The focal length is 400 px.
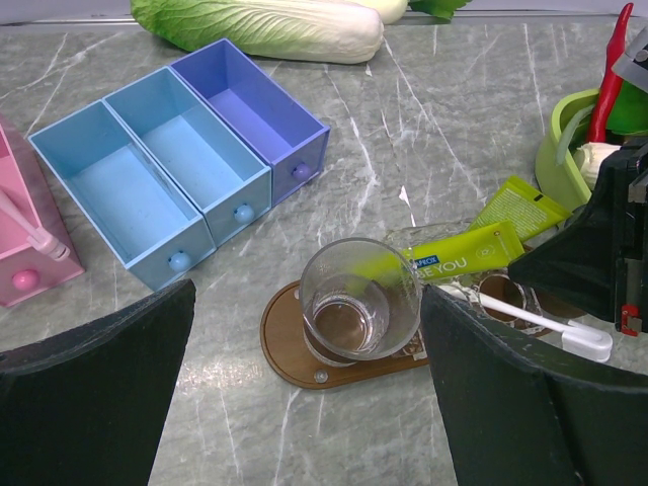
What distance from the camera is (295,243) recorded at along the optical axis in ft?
1.376

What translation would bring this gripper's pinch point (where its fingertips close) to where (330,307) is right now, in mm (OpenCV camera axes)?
(13, 38, 208)

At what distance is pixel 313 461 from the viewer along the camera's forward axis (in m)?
0.338

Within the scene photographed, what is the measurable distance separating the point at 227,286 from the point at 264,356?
0.079 metres

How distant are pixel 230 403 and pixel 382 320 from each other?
15.7 cm

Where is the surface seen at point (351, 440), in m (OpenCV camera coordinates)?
(0.026, 0.172, 0.348)

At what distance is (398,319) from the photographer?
284 mm

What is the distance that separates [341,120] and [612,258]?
348 mm

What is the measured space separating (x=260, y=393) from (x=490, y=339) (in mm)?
302

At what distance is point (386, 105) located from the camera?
20.18 inches

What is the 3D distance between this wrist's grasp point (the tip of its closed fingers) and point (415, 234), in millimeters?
187

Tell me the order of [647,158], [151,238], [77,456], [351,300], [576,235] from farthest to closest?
[151,238] > [351,300] > [576,235] > [647,158] > [77,456]

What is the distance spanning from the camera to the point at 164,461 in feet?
1.071

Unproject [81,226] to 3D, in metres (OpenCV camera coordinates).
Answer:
(-0.247, -0.020, 0.402)

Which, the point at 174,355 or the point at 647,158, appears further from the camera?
the point at 647,158

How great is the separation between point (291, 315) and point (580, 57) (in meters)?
0.595

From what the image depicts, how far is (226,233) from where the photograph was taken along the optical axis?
396mm

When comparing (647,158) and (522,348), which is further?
(647,158)

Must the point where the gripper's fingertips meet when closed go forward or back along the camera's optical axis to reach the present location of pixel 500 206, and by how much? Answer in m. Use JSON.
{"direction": "forward", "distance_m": 0.126}

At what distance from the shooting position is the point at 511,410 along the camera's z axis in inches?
3.03

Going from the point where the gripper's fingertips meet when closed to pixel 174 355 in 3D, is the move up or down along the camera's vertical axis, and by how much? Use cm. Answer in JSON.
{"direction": "down", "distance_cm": 1.9}

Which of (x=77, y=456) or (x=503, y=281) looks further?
(x=503, y=281)

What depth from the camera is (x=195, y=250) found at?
0.375 metres

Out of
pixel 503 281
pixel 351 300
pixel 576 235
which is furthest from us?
pixel 351 300

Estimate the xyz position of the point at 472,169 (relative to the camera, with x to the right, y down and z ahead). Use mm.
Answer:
(184, -93, 484)

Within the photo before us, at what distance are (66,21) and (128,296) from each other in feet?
1.352

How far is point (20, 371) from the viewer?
2.66 inches
